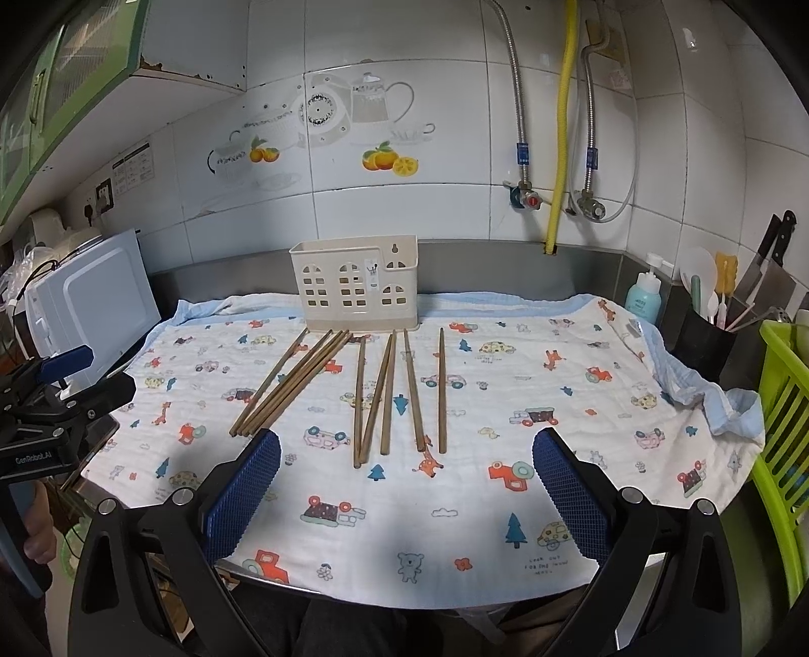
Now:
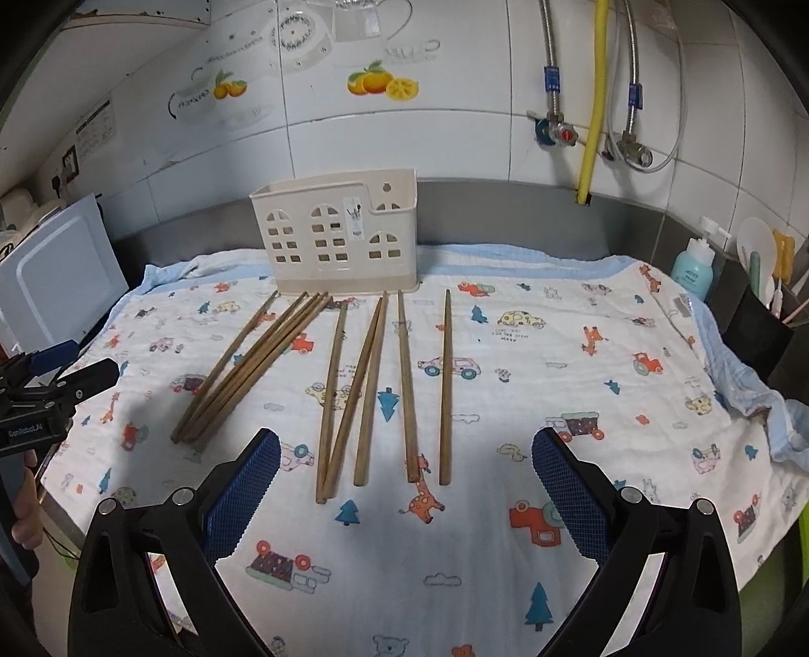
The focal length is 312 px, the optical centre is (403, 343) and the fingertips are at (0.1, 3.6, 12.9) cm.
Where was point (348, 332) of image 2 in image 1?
[368, 359]
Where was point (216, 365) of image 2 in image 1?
[263, 382]
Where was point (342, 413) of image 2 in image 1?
[369, 411]
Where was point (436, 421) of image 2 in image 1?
[435, 414]
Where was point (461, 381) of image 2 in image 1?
[452, 389]
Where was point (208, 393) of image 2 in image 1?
[259, 401]
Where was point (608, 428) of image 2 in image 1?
[561, 418]
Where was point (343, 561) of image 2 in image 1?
[374, 504]
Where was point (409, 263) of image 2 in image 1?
[412, 308]
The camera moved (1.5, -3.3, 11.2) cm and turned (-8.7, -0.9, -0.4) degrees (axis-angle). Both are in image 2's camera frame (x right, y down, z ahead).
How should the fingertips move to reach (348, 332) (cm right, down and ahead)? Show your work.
Same point in image 1: (368, 359)
Lens distortion: small
Corrected for the turn = (368, 359) rotated by (8.7, 0.9, 0.4) degrees = (373, 311)
Parallax in x = 373 - 348 = 25 px
Pixels from centre = 373 - 403 = -30 px
Depth = (focal length * move right - pixels from centre * move ahead) / parallax = (312 * 1.5 - (-30) * 11.2) / 25 = (468 - (-336)) / 25 = 804 / 25 = 32.2 cm
Right of the camera = (x - centre x) * depth / focal length = (348 - 403) * 32.2 / 312 = -5.7 cm
Down from the camera = (y - centre y) * depth / focal length = (332 - 343) * 32.2 / 312 = -1.1 cm
From the fingertips = (right, down, depth) - fingertips = (-5.7, -1.1, 32.2) - (0.1, 3.6, 12.9) = (-5.8, -4.7, 19.3) cm
Would closing now pinch that exact spot? no
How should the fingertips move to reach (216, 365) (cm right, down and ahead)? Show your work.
Same point in image 1: (263, 382)
Lens distortion: too large to triangulate
Depth by eye: about 29.5 cm
Right of the camera: about -20.3 cm
Down from the camera: about 2.4 cm
From the fingertips = (right, down, depth) - fingertips = (-20.3, 2.4, 29.5) - (0.1, 3.6, 12.9) = (-20.4, -1.2, 16.6) cm
Would closing now pinch that exact spot? no
